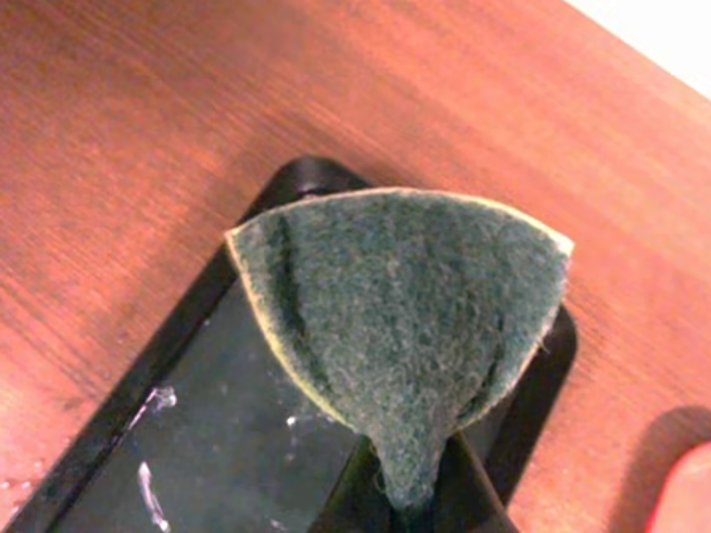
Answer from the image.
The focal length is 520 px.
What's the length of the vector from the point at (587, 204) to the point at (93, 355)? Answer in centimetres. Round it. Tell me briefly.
Close to 31 centimeters.
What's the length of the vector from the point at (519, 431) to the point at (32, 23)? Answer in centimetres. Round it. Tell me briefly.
Close to 38 centimeters.
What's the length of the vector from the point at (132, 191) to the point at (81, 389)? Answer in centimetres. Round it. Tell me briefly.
Close to 11 centimeters.
